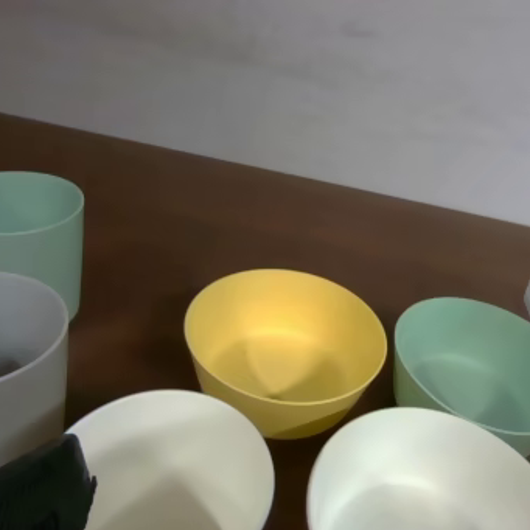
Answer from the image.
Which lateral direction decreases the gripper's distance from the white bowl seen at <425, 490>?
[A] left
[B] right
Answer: B
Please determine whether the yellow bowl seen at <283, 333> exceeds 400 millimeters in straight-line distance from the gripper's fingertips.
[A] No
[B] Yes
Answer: A
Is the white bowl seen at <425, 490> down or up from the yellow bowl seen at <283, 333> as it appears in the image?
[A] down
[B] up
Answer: A
